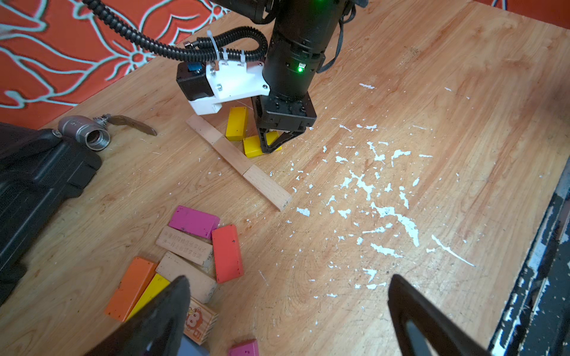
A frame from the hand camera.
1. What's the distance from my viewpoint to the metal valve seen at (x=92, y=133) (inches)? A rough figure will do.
13 in
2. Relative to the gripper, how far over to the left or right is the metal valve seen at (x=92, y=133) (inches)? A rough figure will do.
13 in to the left
